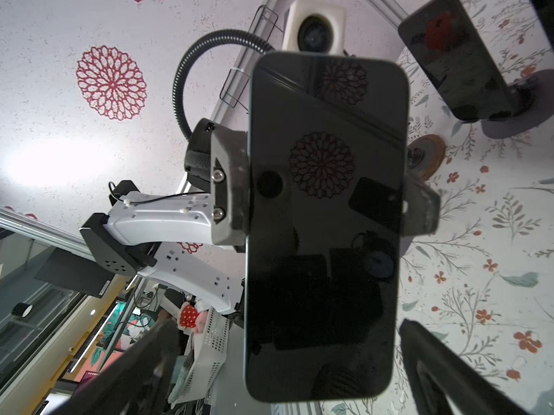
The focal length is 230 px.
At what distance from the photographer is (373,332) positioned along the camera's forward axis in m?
0.102

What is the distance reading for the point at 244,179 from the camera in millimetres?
98

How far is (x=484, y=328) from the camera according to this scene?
0.220 meters

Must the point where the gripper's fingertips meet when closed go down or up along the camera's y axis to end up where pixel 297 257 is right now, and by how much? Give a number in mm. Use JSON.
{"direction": "up", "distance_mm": 28}

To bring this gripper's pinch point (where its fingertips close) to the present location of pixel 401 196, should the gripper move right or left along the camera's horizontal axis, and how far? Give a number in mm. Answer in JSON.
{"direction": "right", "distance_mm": 49}

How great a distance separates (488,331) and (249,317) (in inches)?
10.02

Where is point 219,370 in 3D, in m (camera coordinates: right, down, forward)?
(-0.201, 0.540, 0.847)

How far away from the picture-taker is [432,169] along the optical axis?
13.70 inches

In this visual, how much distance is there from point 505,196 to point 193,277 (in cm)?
48.7

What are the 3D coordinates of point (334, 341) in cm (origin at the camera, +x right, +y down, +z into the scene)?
(2.6, 5.5, 10.3)

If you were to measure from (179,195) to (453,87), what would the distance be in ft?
1.243

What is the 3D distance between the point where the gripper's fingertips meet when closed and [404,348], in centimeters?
4.7

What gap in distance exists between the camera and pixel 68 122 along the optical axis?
2.173ft

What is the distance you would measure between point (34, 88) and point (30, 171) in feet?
0.708

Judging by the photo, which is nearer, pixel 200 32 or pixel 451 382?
pixel 451 382

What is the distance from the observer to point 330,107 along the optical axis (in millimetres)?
95

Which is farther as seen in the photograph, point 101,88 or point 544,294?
point 101,88

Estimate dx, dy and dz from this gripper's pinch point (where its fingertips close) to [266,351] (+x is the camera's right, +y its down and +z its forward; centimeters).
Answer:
(-0.9, 1.1, 0.9)

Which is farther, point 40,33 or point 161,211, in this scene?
point 40,33

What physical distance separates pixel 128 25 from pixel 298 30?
689 millimetres

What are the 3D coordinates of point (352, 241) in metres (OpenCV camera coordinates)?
(0.033, 0.014, 0.099)

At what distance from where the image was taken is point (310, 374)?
0.343 ft

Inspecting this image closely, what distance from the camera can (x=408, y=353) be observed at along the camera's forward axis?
8.8 centimetres

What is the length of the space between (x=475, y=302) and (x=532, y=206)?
0.357 ft

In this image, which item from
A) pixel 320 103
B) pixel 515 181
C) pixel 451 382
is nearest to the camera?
pixel 451 382

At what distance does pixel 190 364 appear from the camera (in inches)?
31.68

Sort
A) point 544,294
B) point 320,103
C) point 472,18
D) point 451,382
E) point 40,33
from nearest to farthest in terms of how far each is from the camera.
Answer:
point 451,382 < point 320,103 < point 544,294 < point 472,18 < point 40,33
